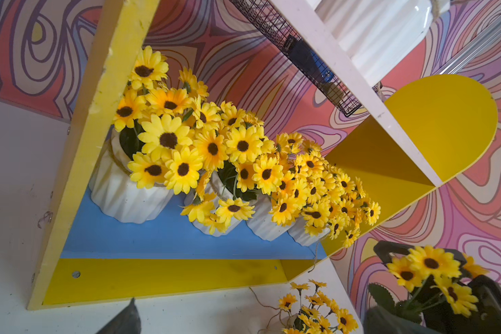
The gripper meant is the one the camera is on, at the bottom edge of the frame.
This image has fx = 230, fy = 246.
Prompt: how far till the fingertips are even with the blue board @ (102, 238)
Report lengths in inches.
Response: About 5.3 in.

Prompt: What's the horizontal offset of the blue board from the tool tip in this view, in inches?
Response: Left: 6.3 in.

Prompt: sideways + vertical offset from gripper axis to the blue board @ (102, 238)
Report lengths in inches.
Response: Left: 6.3 in, down: 2.7 in.

